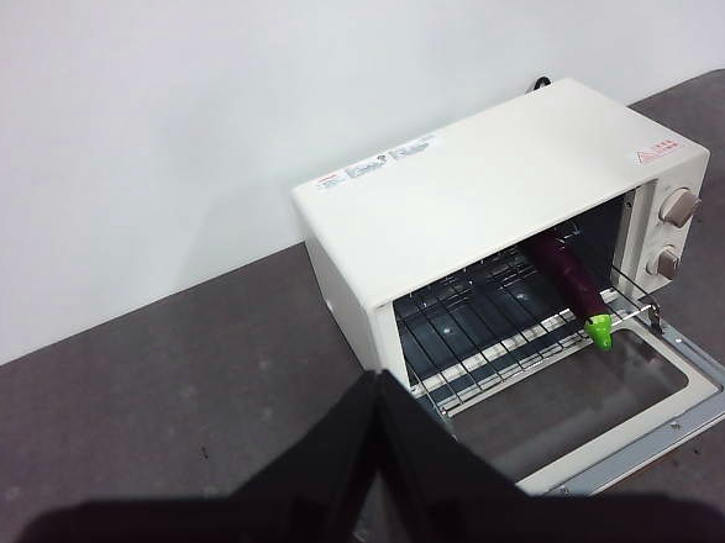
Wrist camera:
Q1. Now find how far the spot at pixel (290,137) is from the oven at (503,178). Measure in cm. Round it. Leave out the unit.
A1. 34

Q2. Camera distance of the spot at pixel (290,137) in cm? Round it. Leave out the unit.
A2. 77

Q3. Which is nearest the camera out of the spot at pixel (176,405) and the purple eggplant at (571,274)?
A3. purple eggplant at (571,274)

